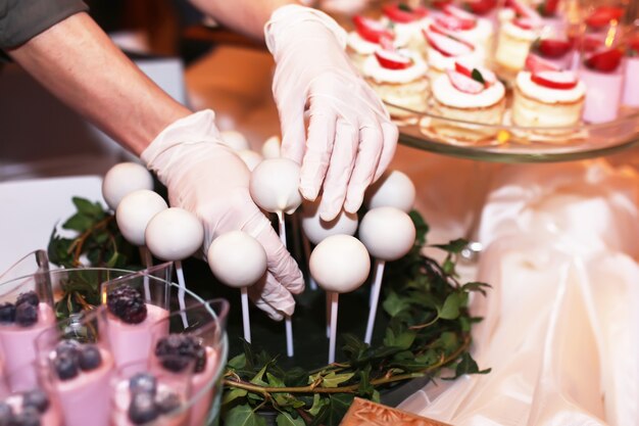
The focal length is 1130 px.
| the mini cake with strawberry @ 468,103 width | 66 mm. |
| the white cake pop @ 384,247 width | 34 mm. |
| the white stick @ 287,317 width | 5 mm. |
| the pink dessert in glass @ 132,324 width | 45 mm. |
| greater camera distance (the mini cake with strawberry @ 468,103, the white stick @ 287,317) | The mini cake with strawberry. |
| the white cake pop @ 384,247 camera range | 786 mm. |
| depth order the pink dessert in glass @ 132,324 vs the white latex glove @ 332,109 - farther | The white latex glove. |
